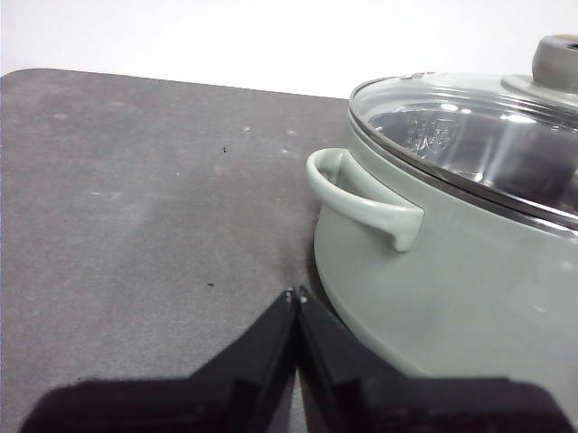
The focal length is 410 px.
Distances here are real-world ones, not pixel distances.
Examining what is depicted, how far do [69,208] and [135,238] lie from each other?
7.5 cm

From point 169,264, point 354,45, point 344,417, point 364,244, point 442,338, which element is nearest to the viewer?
point 344,417

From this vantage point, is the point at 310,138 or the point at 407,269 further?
the point at 310,138

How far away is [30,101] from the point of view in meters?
0.563

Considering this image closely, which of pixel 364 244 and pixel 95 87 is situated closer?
pixel 364 244

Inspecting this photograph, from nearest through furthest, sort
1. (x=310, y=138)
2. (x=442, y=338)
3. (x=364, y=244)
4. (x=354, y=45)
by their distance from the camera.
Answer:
(x=442, y=338) → (x=364, y=244) → (x=310, y=138) → (x=354, y=45)

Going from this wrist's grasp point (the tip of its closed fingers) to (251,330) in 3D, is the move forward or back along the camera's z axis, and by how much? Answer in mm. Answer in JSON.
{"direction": "back", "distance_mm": 24}

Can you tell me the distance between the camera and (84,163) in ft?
1.428

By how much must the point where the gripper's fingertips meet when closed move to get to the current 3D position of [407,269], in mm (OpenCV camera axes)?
(58, -2, 95)

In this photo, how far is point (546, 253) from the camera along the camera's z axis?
0.178 meters

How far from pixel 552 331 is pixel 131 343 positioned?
22.9cm

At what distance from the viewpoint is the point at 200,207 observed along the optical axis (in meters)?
0.393

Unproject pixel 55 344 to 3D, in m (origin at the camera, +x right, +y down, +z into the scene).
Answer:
(-0.144, 0.076, 0.247)

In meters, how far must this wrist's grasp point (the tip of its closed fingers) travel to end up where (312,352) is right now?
0.033

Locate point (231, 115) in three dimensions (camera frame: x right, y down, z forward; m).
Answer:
(-0.097, -0.155, 0.621)

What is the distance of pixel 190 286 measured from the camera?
0.301 metres

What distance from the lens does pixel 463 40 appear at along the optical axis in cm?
74.6

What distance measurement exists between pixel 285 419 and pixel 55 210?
1.081 ft

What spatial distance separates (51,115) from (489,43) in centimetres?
72.8

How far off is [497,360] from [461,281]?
0.145 ft

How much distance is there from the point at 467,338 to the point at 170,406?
0.190 meters

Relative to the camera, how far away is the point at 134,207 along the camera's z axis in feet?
1.238

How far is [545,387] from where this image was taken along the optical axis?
0.200 meters

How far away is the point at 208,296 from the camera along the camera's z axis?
0.970 feet

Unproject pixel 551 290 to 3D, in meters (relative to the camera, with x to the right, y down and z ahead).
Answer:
(0.113, 0.033, 0.182)

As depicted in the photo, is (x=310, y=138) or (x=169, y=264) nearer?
(x=169, y=264)

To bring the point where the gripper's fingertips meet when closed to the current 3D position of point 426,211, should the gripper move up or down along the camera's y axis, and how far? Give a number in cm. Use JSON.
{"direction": "up", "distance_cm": 3.2}
